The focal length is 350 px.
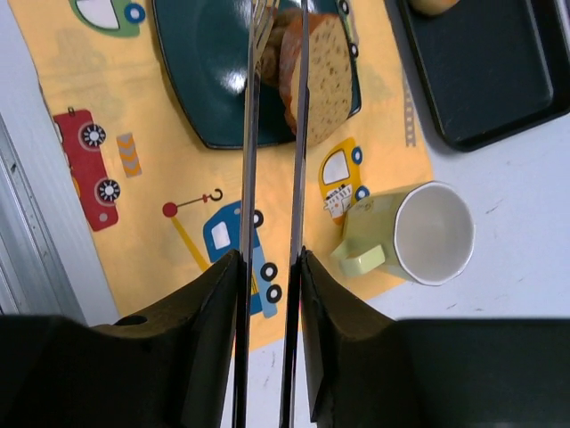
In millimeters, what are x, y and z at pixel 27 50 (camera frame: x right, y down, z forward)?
(-217, -142, 290)

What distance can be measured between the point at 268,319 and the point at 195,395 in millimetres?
281

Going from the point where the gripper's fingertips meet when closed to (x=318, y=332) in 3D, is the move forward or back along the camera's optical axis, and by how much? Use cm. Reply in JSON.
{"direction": "back", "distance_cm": 7.1}

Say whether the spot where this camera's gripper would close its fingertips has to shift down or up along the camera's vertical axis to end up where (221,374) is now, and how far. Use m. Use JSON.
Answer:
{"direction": "down", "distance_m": 0.030}

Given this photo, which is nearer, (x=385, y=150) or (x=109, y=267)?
(x=109, y=267)

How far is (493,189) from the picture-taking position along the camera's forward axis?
0.446 meters

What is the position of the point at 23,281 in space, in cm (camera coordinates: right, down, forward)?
(-21.9, 5.2, 28.8)

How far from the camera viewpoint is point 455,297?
1.394 ft

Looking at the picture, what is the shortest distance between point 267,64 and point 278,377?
0.297 meters

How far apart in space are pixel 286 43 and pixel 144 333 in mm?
253

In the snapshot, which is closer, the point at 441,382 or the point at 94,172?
the point at 441,382

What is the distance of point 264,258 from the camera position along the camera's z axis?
13.72 inches

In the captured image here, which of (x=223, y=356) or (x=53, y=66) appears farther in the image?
(x=53, y=66)

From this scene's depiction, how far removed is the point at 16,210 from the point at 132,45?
0.574ft

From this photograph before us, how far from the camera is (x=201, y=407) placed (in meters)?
0.082

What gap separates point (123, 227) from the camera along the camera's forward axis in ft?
1.015

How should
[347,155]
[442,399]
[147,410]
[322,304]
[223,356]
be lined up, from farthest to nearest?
1. [347,155]
2. [223,356]
3. [322,304]
4. [147,410]
5. [442,399]

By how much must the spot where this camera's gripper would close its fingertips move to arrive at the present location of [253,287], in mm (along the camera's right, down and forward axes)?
(-25, 50, 195)

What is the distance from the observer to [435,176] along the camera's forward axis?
41.7 cm

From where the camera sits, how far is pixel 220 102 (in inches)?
12.60

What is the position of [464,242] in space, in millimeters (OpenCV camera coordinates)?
(151, 19, 292)

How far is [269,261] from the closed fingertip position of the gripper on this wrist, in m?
0.202

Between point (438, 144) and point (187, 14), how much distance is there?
1.010ft

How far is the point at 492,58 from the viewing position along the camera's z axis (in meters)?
0.446

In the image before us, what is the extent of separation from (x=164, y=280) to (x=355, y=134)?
24.5cm

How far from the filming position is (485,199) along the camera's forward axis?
0.441m

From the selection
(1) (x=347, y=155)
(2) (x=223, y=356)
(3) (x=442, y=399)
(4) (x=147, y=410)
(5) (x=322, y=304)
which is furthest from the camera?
(1) (x=347, y=155)
